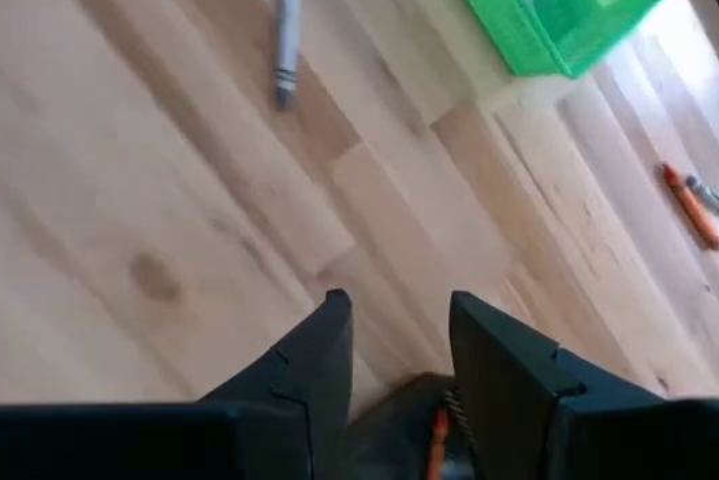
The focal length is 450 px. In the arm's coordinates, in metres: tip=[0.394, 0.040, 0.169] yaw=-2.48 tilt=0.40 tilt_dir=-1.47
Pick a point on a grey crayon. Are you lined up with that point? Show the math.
Grey crayon: at (290, 8)
Where the gripper would land: (321, 256)
Gap right in the picture ~ -0.020 m
Gap up in the picture ~ 0.152 m
Picture right, in the arm's axes = (cos(yaw), sin(yaw)) = (cos(-2.48), sin(-2.48)) = (-0.789, -0.614)
Picture up, in the arm's axes = (-sin(yaw), cos(yaw)) = (0.614, -0.789)
Move = gap right * picture right + gap up * picture up = -0.020 * (-0.789, -0.614) + 0.152 * (0.614, -0.789) = (0.109, -0.108) m
Goal = tip + move = (0.394, 0.040) + (0.109, -0.108) = (0.503, -0.068) m
Distance to move = sqrt(0.109**2 + (-0.108)**2) = 0.153 m
Lined up (within 0.02 m)? 0.153 >= 0.02, so no
